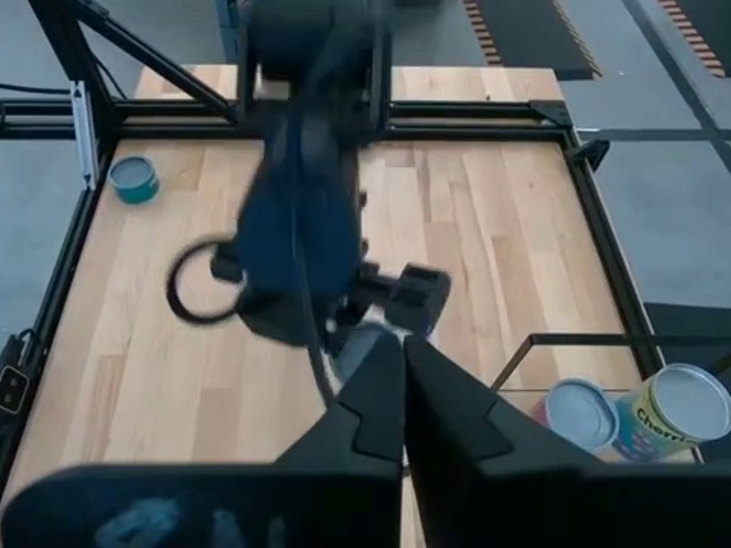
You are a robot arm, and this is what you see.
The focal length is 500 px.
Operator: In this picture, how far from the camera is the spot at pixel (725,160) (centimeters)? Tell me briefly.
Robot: About 204.0 cm from the camera.
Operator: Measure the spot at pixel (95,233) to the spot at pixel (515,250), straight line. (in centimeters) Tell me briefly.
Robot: Roughly 59.1 cm in a straight line.
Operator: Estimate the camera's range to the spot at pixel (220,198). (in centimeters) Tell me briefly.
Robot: 72.2 cm from the camera.
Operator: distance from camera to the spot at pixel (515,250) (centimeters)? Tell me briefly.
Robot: Somewhere near 69.8 cm.
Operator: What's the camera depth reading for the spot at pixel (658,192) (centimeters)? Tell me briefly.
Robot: Looks like 192.7 cm.
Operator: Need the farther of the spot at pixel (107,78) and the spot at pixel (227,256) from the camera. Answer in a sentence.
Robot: I think the spot at pixel (107,78).
